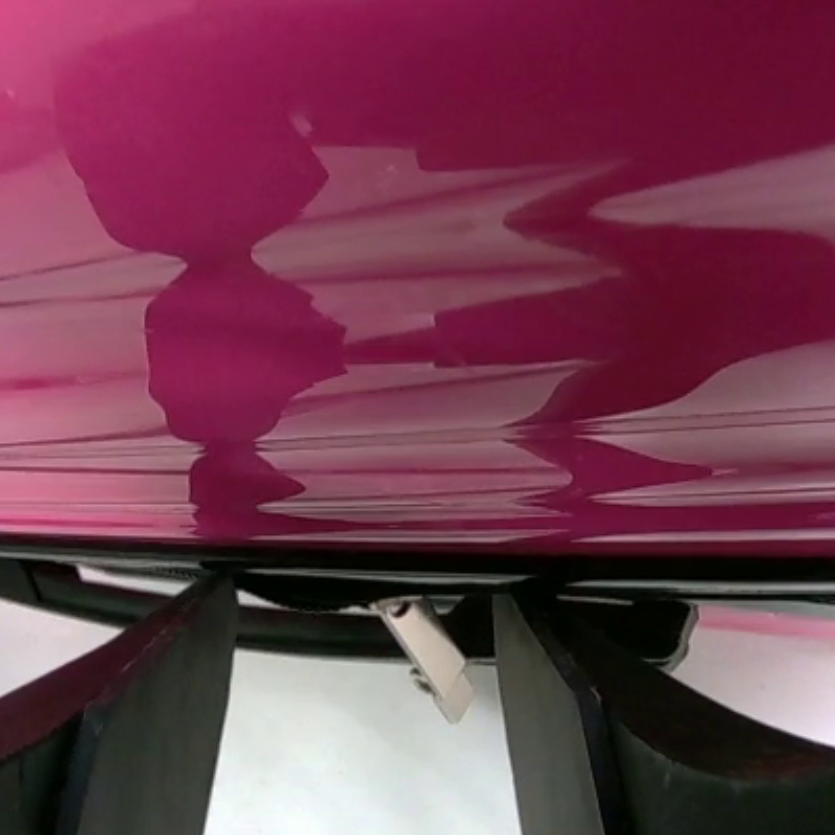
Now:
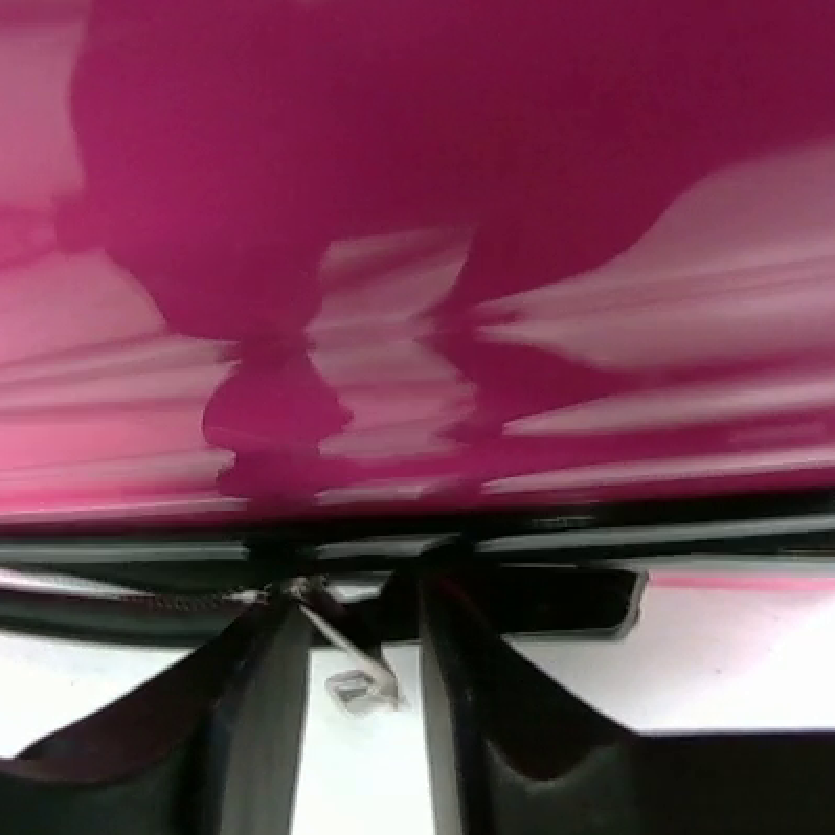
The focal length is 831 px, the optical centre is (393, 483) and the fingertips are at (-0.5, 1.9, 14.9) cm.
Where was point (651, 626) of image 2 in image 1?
[700, 661]
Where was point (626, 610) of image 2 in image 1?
[677, 644]
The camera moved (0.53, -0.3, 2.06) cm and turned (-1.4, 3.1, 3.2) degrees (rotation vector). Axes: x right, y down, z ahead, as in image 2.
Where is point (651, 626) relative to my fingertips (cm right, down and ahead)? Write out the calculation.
Same point in image 1: (700, 661)
Lens distortion: small
Corrected for the turn = (700, 661) rotated by (1.4, -3.1, -3.2) degrees = (657, 621)
Parallax in x = 657 - 651 = 6 px, too small to triangulate
Depth ≈ 21.6 cm
Right of the camera = (x - centre x) · depth / focal length = (651 - 393) · 21.6 / 831 = 6.7 cm
Down from the camera = (y - centre y) · depth / focal length = (626 - 483) · 21.6 / 831 = 3.7 cm
Offset = (right, down, depth) - fingertips = (6.7, 3.7, 21.6) - (-0.5, 1.9, 14.9) = (7.2, 1.8, 6.7) cm
If I closed now, would that point be between the fingertips? no
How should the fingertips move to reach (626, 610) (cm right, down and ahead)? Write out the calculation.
Same point in image 1: (677, 644)
Lens distortion: small
Corrected for the turn = (677, 644) rotated by (1.4, -3.1, -3.2) degrees = (634, 606)
Parallax in x = 634 - 626 = 8 px, too small to triangulate
Depth ≈ 14.8 cm
Right of the camera = (x - centre x) · depth / focal length = (626 - 393) · 14.8 / 831 = 4.1 cm
Down from the camera = (y - centre y) · depth / focal length = (610 - 483) · 14.8 / 831 = 2.3 cm
Offset = (right, down, depth) - fingertips = (4.1, 2.3, 14.8) - (-0.5, 1.9, 14.9) = (4.6, 0.4, -0.1) cm
If I closed now, would that point be between the fingertips? maybe
